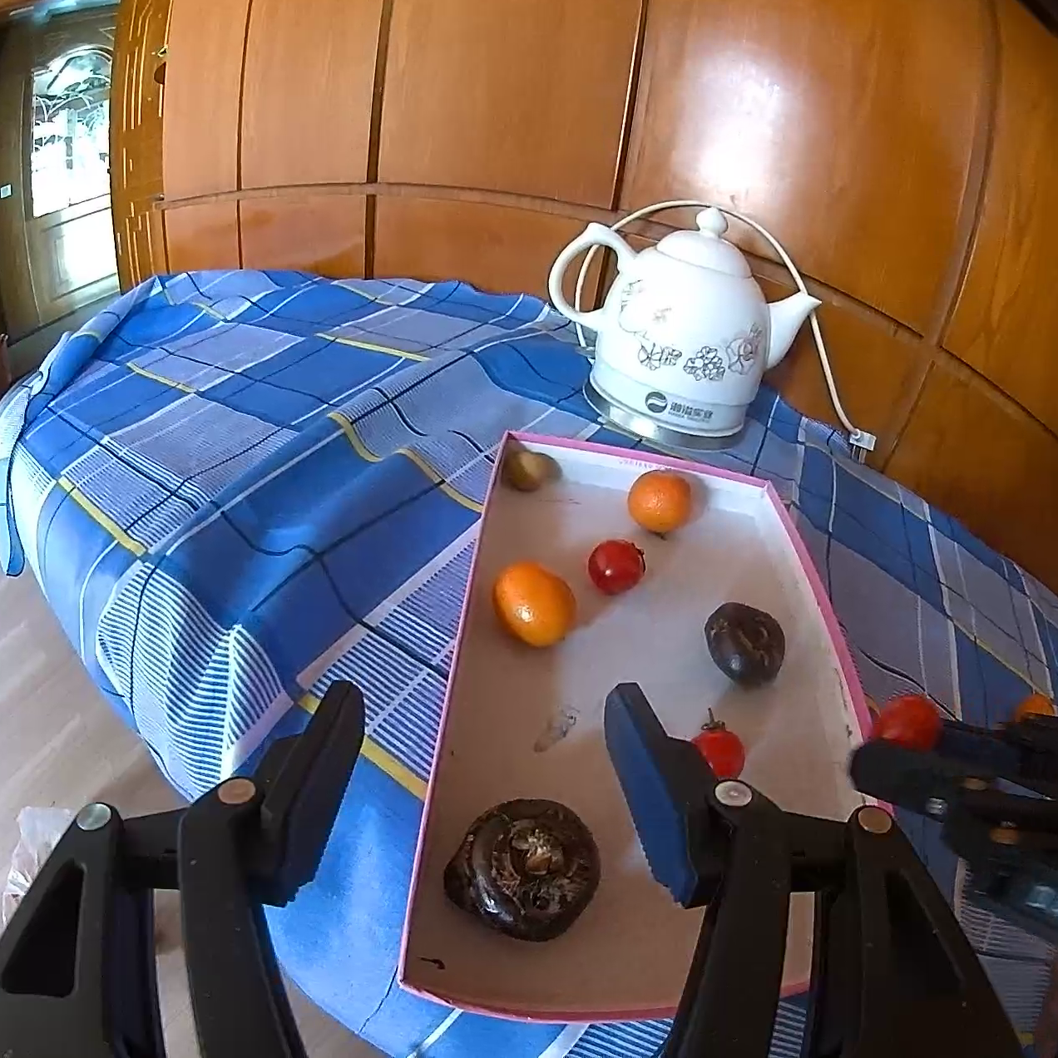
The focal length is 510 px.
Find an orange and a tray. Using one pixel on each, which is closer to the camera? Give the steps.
Orange: at (535, 605), depth: about 21.5 cm
Tray: at (622, 961), depth: about 13.0 cm
Compare the depths: 13.0 < 21.5
Closer to the camera: tray
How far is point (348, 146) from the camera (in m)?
0.581
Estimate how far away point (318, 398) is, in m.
0.400
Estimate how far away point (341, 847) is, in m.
0.163
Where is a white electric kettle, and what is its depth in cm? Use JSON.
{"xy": [687, 328], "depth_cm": 33.6}
